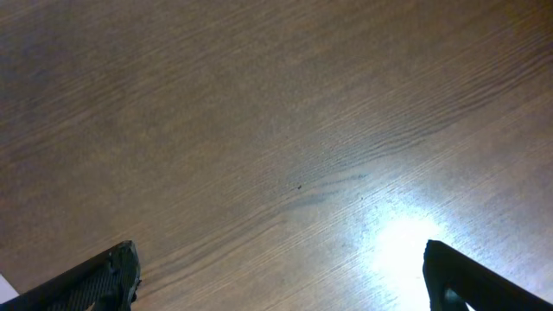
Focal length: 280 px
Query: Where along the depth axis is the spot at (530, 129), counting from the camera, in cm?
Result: approx. 31.5 centimetres
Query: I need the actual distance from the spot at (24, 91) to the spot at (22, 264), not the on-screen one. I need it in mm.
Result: approx. 154 millimetres
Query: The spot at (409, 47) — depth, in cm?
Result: approx. 28.8 centimetres
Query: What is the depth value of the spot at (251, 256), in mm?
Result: approx. 279 millimetres
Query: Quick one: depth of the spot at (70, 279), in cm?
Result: approx. 7.0 centimetres
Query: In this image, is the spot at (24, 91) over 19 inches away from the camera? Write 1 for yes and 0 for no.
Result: 0
